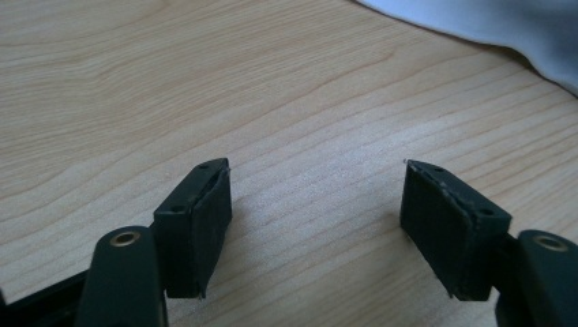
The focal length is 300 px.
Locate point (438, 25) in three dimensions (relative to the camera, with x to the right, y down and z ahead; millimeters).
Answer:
(81, -75, 159)

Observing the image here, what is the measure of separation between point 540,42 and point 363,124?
3.95 inches

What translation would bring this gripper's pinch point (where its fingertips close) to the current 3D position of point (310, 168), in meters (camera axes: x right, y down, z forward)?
(-0.001, -0.006, 0.003)

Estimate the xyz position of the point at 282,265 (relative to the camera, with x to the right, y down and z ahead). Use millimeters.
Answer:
(-2, 34, 99)

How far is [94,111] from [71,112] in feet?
0.033

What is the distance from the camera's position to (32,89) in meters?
0.137

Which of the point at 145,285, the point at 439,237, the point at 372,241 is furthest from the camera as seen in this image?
the point at 372,241

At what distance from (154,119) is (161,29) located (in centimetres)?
6.3

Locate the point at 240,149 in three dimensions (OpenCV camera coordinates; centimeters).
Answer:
(-2.0, -0.6, 12.1)

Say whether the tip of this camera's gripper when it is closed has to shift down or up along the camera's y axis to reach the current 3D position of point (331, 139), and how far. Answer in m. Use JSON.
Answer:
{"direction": "up", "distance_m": 0.018}

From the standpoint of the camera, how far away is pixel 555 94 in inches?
5.39

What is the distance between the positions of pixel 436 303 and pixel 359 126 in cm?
7.2

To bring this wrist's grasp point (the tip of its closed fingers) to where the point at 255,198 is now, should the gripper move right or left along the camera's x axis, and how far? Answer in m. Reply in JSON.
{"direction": "left", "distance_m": 0.022}

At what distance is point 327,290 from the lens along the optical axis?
3.73 inches

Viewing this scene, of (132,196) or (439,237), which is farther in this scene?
(132,196)

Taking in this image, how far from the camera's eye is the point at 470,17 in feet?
0.518

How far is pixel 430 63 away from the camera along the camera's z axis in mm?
147

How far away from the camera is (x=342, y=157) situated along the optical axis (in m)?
0.120

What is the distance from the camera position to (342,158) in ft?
0.391

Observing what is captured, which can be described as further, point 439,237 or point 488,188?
point 488,188

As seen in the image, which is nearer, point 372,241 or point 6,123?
point 372,241

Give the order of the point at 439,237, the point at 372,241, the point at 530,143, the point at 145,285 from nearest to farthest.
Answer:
the point at 145,285
the point at 439,237
the point at 372,241
the point at 530,143

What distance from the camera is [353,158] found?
0.391ft

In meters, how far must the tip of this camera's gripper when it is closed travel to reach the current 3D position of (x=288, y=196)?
0.011

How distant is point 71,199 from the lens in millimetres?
110

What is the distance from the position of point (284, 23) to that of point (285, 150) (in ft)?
0.272
